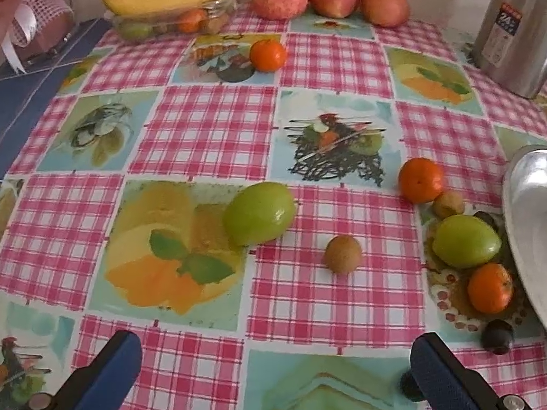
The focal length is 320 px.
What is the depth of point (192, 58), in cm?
33.0
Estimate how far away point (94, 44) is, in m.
0.380
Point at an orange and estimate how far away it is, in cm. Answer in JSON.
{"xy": [492, 286], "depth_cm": 18.2}
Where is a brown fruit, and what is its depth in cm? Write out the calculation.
Location: (342, 256)
Edge pixels: (329, 268), (357, 240)
Apparent size = sqrt((357 - 329)^2 + (268 - 240)^2) = 40 px
True size: about 2.6 cm
Depth = focal length * true size / apparent size = 320 * 2.6 / 40 = 20.8 cm
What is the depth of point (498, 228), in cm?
23.3
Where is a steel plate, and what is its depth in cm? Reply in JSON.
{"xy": [541, 198], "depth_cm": 24.8}
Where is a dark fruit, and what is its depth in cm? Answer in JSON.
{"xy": [498, 334], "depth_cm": 17.8}
